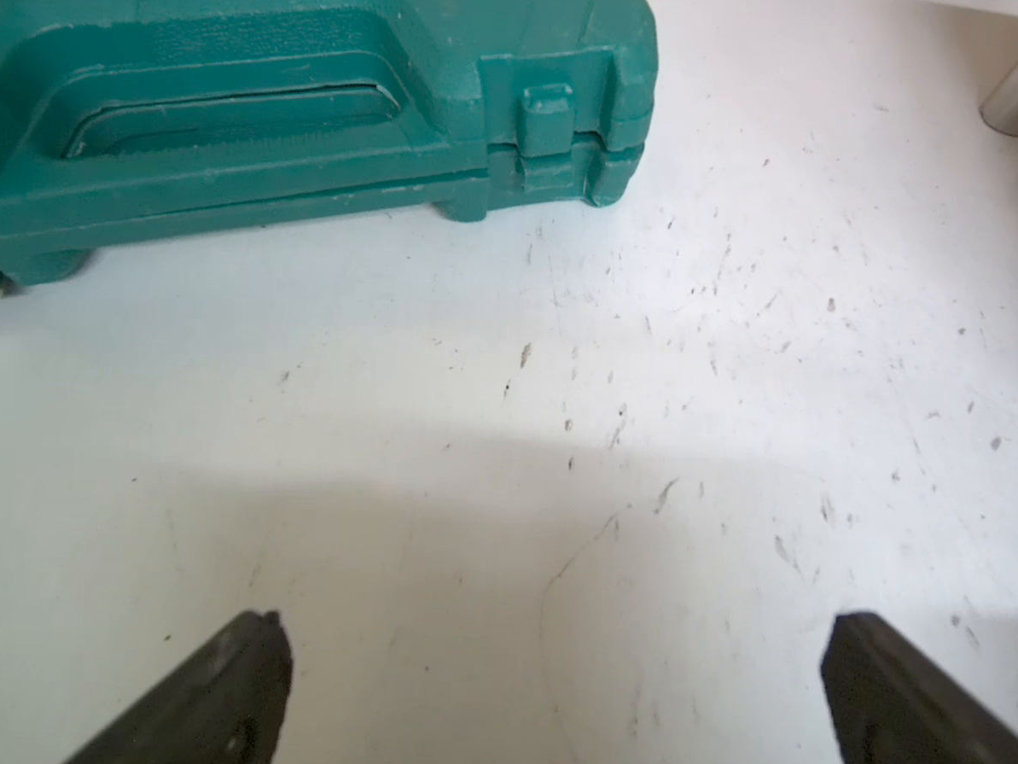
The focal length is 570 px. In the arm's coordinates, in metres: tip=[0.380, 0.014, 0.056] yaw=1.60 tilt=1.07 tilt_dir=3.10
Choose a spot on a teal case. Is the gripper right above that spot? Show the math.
Teal case: at (187, 30)
Where the gripper would land: (532, 668)
Error right in the image ~ -0.101 m
Error up in the image ~ 0.132 m
Image right, in the arm's axes = (cos(yaw), sin(yaw)) = (cos(1.60), sin(1.60)) = (-0.029, 1.000)
Image up, in the arm's axes = (-sin(yaw), cos(yaw)) = (-1.000, -0.029)
Move = error right * image right + error up * image up = -0.101 * (-0.029, 1.000) + 0.132 * (-1.000, -0.029) = (-0.129, -0.105) m
Target = tip + move = (0.380, 0.014) + (-0.129, -0.105) = (0.251, -0.091) m
Length of the move = sqrt((-0.129)**2 + (-0.105)**2) = 0.166 m
Lined up (within 0.02 m)? 0.166 >= 0.02, so no
